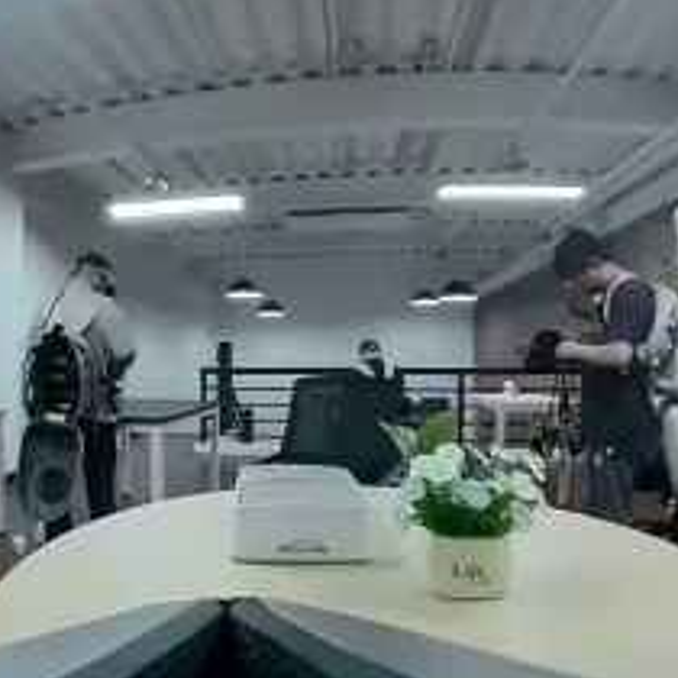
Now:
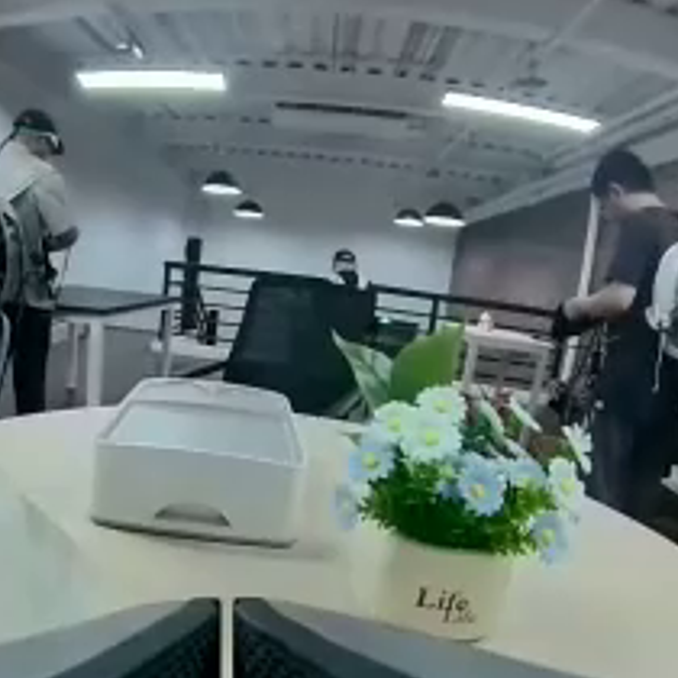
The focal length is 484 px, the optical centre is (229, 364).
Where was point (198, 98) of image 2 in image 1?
[217, 216]
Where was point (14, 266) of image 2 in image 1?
[86, 387]
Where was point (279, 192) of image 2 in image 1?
[298, 289]
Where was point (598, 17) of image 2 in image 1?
[566, 96]
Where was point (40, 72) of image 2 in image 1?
[75, 207]
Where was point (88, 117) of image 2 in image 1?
[119, 242]
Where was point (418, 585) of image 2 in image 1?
[450, 562]
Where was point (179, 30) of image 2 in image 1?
[197, 161]
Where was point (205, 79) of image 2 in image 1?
[224, 201]
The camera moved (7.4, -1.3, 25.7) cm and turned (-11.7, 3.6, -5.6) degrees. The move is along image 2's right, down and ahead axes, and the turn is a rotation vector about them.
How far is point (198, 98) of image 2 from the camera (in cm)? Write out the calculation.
Same point in image 1: (217, 216)
Lens distortion: too large to triangulate
Depth ≈ 478.2 cm
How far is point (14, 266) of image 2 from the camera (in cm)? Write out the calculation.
Same point in image 1: (86, 387)
Lens distortion: too large to triangulate
Depth ≈ 170.2 cm
